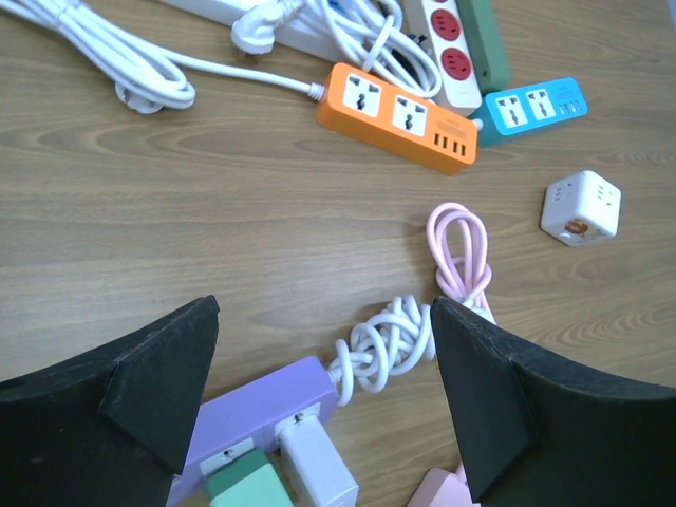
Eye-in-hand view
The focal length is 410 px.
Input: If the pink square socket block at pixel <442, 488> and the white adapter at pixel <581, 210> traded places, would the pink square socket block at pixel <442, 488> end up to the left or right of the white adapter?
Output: right
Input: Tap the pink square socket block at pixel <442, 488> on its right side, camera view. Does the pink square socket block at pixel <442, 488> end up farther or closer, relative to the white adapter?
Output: farther
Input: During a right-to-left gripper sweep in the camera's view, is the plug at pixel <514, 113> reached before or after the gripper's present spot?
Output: before
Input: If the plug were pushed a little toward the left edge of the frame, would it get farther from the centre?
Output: no
